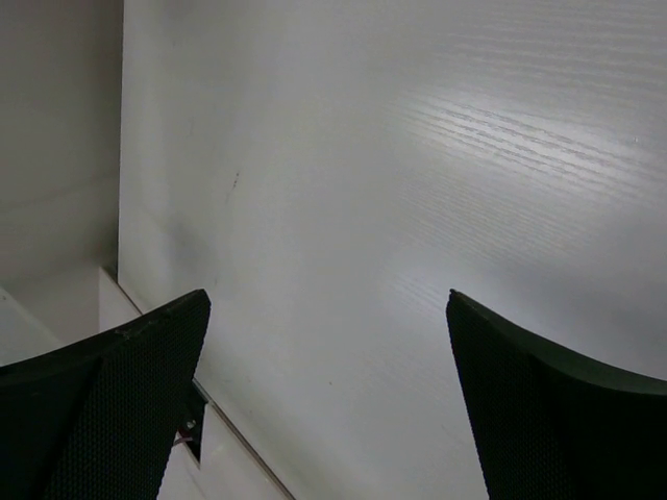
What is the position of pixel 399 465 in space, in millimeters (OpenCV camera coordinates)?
(46, 176, 327)

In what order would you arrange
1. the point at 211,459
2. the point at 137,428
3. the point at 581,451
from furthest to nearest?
the point at 211,459 → the point at 137,428 → the point at 581,451

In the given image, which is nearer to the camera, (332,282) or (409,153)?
(409,153)

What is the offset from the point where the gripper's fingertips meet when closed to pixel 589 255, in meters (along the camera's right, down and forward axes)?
(0.137, -0.014, 0.067)

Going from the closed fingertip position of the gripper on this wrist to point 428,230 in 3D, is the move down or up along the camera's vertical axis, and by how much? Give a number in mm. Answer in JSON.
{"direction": "up", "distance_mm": 30}

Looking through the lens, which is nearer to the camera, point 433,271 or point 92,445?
point 92,445

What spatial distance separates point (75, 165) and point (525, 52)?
681mm

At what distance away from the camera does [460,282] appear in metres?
0.270

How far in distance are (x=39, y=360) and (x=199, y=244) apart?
434mm

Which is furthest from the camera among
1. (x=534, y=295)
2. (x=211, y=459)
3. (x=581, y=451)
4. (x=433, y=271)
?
(x=211, y=459)

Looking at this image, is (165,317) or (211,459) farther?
(211,459)

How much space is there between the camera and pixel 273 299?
1.354 ft

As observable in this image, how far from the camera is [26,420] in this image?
0.064 meters

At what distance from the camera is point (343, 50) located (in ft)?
1.017

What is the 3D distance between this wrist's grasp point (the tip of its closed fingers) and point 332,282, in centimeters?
20.2

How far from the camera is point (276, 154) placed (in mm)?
380

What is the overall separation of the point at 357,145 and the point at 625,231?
184 millimetres

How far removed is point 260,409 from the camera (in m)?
0.460

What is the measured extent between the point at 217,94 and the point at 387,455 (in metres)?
0.389

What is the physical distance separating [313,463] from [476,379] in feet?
1.135

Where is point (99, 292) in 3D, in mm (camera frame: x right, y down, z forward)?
(-462, 86, 770)

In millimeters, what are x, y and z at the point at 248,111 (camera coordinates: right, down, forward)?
(-93, -133, 400)

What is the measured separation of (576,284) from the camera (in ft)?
0.728

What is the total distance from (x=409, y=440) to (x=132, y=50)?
1.957 ft

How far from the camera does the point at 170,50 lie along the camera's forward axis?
1.604ft

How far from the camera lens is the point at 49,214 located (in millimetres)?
657

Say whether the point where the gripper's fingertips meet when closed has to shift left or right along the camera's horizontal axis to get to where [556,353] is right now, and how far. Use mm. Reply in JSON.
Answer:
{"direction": "right", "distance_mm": 53}
